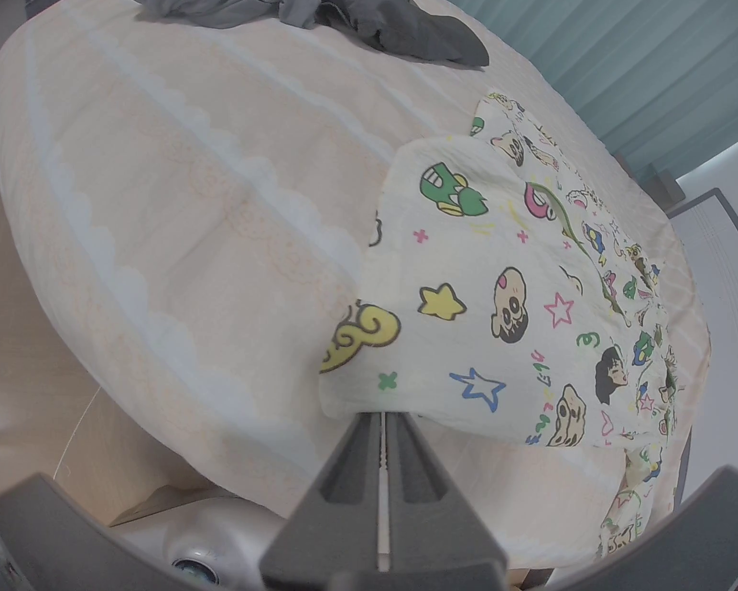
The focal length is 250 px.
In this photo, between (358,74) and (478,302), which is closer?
(478,302)

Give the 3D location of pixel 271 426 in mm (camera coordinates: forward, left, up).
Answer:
(86, 37, -50)

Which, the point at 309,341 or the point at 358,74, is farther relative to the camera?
the point at 358,74

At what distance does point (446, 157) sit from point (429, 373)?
13.7 centimetres

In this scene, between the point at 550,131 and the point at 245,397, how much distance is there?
562 millimetres

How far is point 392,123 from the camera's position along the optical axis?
157 millimetres

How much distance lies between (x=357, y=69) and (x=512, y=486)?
0.332 m

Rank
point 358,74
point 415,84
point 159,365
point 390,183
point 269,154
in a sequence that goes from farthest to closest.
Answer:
point 415,84 → point 358,74 → point 390,183 → point 269,154 → point 159,365

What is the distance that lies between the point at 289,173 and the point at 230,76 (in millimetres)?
103

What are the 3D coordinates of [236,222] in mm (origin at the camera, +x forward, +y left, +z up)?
(100, 59, 32)

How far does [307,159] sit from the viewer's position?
121 mm

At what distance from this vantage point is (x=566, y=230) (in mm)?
171

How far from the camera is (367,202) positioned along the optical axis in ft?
0.414

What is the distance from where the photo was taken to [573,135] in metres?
0.434

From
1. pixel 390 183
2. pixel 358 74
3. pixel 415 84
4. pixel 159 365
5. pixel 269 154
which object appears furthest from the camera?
pixel 415 84

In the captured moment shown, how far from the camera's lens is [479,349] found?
0.110m

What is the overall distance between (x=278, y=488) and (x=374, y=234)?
0.400ft

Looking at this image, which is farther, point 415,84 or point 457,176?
point 415,84

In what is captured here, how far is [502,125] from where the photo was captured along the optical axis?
193mm

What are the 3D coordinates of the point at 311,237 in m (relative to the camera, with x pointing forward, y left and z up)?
(0.110, 0.026, 0.026)

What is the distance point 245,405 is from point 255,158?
0.114 metres

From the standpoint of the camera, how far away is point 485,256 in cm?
12.7

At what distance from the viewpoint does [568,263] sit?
0.535ft
